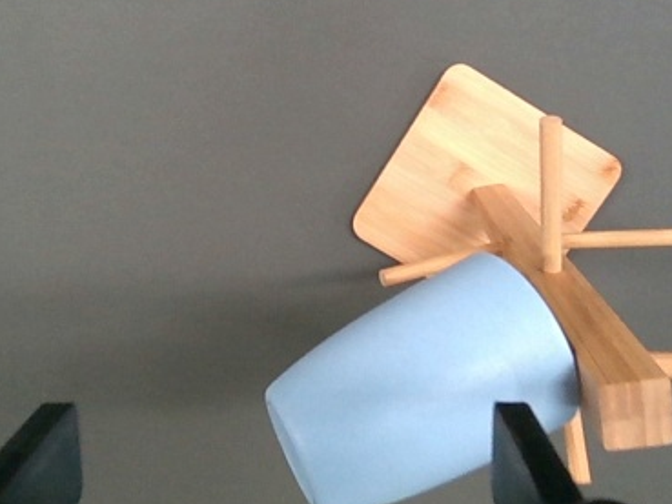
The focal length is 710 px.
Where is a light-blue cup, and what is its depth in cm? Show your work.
Location: (379, 417)
Edge pixels: (287, 456), (554, 322)
Size in the image = √((554 − 287)² + (456 − 322)²) = 299 px
Actual size ≈ 11.2 cm
Distance = focal length × actual size ÷ size in the image = 710 × 11.2 ÷ 299 = 26.6 cm
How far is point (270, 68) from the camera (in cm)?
56.3
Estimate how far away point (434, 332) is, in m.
0.268
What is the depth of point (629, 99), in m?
0.546
